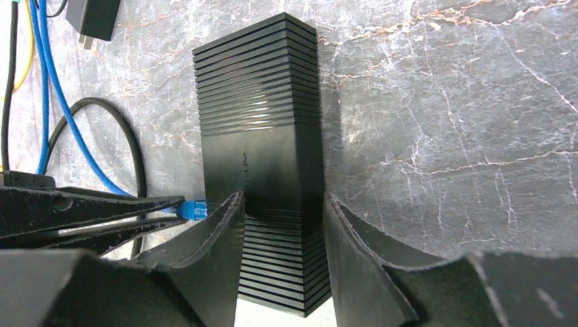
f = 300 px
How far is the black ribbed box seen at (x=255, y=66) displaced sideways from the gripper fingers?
Approximately 1.4 cm left.

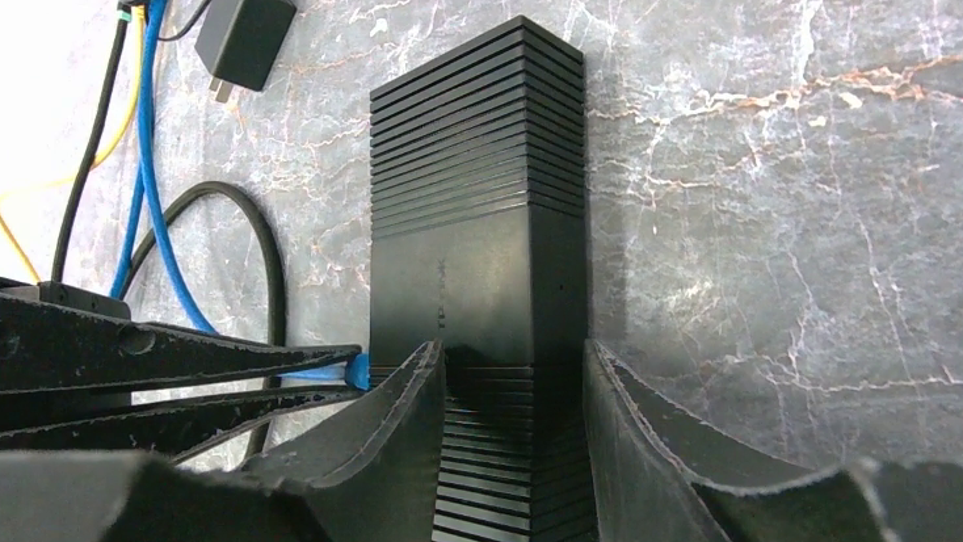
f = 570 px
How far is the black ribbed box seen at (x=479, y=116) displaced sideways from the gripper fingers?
Approximately 1.0 cm left.

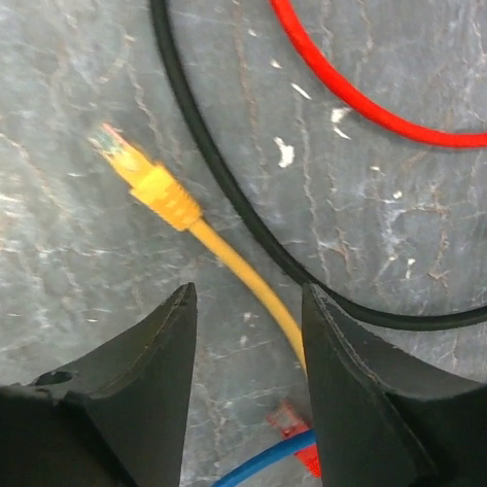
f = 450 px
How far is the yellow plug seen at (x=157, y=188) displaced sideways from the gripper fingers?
Approximately 3.0 cm left.

